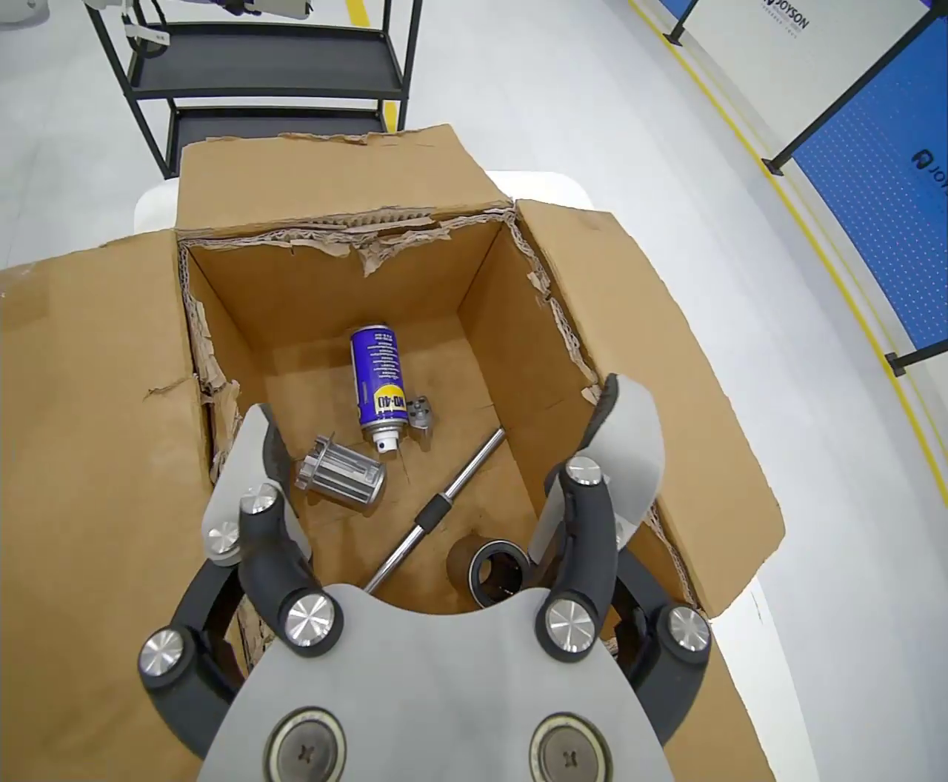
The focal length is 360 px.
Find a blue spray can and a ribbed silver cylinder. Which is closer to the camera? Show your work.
Blue spray can: at (380, 381), depth ~ 32.3 cm
Ribbed silver cylinder: at (341, 475), depth ~ 28.3 cm
Comparison: 28.3 < 32.3
Answer: ribbed silver cylinder
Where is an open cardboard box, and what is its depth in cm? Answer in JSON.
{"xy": [510, 347], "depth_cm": 32.7}
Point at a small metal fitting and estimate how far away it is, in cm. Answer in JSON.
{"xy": [422, 414], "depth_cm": 34.3}
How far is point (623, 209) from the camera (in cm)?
158.9
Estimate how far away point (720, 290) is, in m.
1.544
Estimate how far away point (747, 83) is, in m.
2.097
